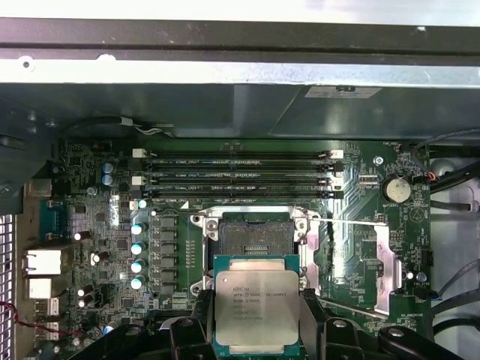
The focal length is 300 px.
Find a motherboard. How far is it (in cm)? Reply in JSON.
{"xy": [139, 217], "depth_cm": 23.5}
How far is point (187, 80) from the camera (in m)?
0.087
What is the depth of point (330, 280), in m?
0.238
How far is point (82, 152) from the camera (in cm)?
23.5
